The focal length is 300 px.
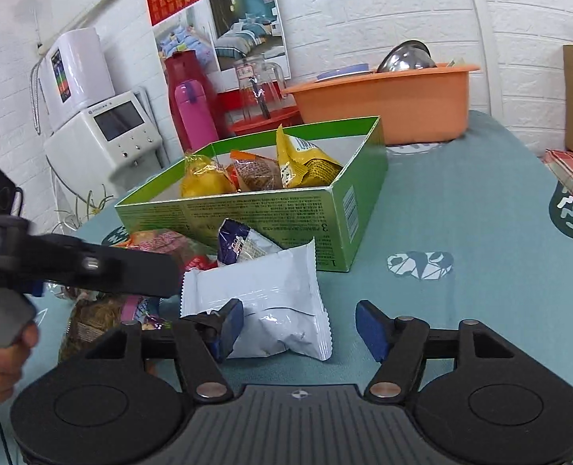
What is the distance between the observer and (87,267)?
89mm

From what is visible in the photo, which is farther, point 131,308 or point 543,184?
point 543,184

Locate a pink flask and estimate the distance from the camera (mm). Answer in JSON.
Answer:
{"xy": [195, 117], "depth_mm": 540}

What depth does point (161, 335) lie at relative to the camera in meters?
0.082

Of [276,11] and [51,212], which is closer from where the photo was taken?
[276,11]

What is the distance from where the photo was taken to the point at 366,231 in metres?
0.242

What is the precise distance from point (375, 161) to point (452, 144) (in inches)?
6.97

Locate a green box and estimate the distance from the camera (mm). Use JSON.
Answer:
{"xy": [338, 208], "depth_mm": 183}

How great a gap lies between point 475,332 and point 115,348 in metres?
0.110

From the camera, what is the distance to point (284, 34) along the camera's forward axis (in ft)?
1.837

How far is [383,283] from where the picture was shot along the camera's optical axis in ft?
0.612

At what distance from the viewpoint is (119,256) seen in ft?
0.326

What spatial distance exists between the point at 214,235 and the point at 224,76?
569 millimetres

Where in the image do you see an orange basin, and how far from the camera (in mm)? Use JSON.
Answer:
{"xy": [394, 101], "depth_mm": 351}

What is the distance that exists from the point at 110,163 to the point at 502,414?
85.7cm

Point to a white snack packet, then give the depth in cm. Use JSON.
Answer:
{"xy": [271, 296], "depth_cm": 14.1}

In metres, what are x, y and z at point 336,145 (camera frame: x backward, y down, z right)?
(-0.356, -0.109, 0.062)

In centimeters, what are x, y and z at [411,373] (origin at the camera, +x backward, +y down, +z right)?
(-6.1, 3.4, 2.9)

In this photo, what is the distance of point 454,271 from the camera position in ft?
0.567

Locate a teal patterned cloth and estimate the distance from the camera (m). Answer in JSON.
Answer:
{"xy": [477, 220], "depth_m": 0.207}

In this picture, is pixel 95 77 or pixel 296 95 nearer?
pixel 296 95

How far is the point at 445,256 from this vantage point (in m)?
0.188
